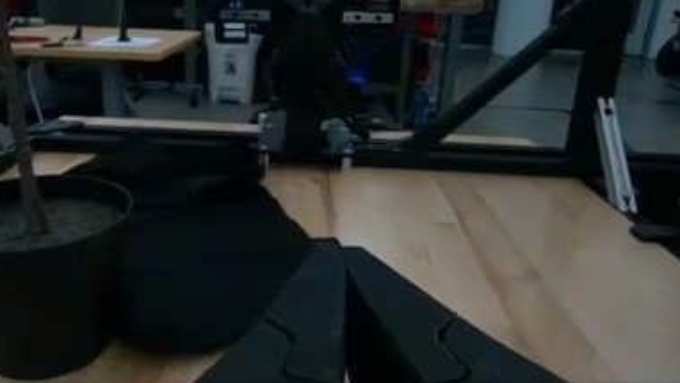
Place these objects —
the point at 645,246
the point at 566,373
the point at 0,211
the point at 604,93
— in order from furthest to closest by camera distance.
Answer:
the point at 604,93 > the point at 645,246 > the point at 566,373 > the point at 0,211

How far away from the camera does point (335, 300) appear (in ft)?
0.27

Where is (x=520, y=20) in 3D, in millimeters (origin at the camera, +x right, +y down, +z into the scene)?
(1597, -1526, 5241)

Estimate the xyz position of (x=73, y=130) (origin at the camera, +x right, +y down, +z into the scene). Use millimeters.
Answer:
(-391, -89, 813)

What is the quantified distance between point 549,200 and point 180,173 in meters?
0.45

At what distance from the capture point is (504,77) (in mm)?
772

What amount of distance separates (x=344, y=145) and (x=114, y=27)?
2489 millimetres

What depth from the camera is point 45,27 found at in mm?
2691

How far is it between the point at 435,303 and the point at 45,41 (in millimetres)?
2640

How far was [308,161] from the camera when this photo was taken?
794 millimetres

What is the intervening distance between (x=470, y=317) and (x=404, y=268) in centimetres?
8.9

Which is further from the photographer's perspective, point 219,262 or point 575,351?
point 219,262

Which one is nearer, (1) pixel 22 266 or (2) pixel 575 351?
(1) pixel 22 266

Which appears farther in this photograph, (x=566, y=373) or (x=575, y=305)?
(x=575, y=305)

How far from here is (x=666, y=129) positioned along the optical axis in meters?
3.65

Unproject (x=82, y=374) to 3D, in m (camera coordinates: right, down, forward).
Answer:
(-0.167, 0.119, 0.361)

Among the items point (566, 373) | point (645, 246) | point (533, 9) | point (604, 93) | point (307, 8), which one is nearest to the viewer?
point (566, 373)

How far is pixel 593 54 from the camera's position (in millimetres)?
758

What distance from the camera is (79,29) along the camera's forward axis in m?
2.65

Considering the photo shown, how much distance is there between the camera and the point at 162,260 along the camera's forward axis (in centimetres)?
49.1

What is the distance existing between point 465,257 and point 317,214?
0.535 feet

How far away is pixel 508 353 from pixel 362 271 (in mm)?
30

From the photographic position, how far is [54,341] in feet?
1.14
